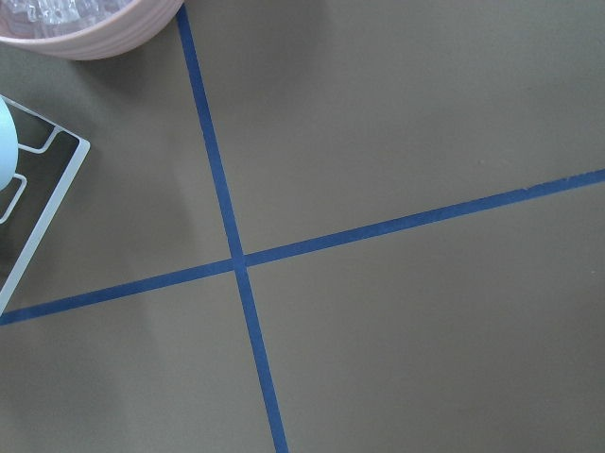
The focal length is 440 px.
How far does the point at (133, 113) lie from the point of view of this shot?
Options: 35.6cm | 17.6cm | 8.7cm | 4.3cm
35.6cm

how far away is the point at (504, 345) from the camera in this shot
Options: 17.4cm | 4.7cm | 33.5cm | 9.0cm
33.5cm

Give me the depth of the point at (504, 159).
Options: 3.9cm | 34.1cm | 16.6cm | 8.0cm
34.1cm

i need the depth for the point at (401, 386)
Options: 68.9cm | 33.8cm | 48.2cm | 23.7cm
33.8cm

i need the depth for the point at (311, 385)
Options: 34.1cm | 15.7cm
34.1cm

Estimate the camera's range to the point at (499, 371).
Options: 117.6cm | 62.8cm | 33.5cm | 17.9cm
33.5cm

the depth at the point at (316, 157)?
Options: 34.8cm | 72.6cm
34.8cm

